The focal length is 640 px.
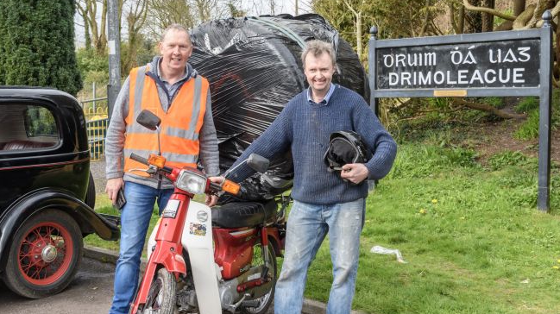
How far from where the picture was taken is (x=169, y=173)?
3485mm

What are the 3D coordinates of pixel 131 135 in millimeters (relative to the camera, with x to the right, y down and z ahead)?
(-911, -130, 3907)

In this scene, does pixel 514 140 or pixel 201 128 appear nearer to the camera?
pixel 201 128

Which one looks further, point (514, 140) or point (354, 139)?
point (514, 140)

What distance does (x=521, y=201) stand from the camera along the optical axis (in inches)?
290

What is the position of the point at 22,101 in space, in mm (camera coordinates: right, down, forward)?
(-2180, -472, 5389)

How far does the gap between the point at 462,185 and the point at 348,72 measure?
338cm

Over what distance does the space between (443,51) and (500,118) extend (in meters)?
4.26

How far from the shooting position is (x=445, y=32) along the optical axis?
15254 mm

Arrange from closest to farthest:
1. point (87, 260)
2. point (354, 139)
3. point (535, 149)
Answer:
point (354, 139) < point (87, 260) < point (535, 149)

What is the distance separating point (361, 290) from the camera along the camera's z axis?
495cm

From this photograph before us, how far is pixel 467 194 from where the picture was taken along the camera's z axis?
7.72m

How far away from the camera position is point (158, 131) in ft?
12.6

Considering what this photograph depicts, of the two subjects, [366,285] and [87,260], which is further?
[87,260]

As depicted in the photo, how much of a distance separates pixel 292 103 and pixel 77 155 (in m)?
2.74

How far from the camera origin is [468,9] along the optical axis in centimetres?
1072

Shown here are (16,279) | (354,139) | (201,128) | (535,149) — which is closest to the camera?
(354,139)

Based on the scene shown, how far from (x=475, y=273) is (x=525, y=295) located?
23.5 inches

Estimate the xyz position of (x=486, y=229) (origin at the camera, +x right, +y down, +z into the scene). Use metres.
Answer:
(2.10, 0.74, 6.52)

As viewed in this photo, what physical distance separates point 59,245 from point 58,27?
1003cm

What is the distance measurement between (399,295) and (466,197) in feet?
10.4

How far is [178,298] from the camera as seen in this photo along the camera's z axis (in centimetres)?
367

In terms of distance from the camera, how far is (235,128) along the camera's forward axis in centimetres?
494
